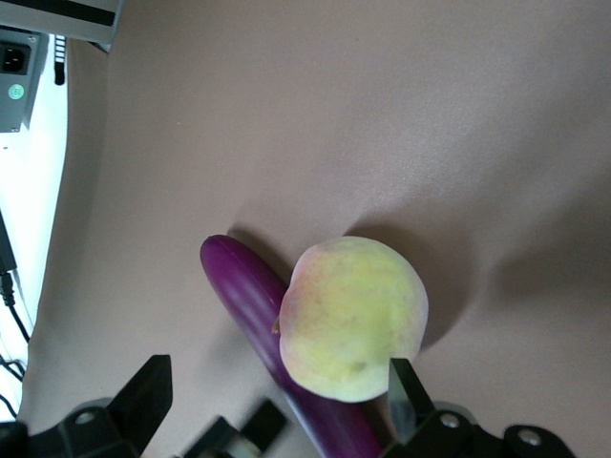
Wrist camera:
If I'm looking through this camera, how far away is the point at (293, 393)? Roughly is fine. Write numbers in words. Nine inches
Given the point at (410, 160) and the point at (305, 336), return the one farther from the camera. The point at (410, 160)
Which lies at the greater depth: the point at (224, 435) or the point at (338, 126)? The point at (224, 435)
How far is the point at (338, 126) away from the point at (305, 336)? Roughly is fine. Write numbers in words. Five inches
Is it the point at (542, 281) or the point at (280, 405) that's farther from the camera? The point at (280, 405)
how far the point at (280, 405) from the point at (410, 160)
Roughly is fine. Write numbers in words. Eight inches
How far are the point at (542, 281) and the point at (224, 435) from each other? Roughly is fine. Write numbers in words. Eight inches
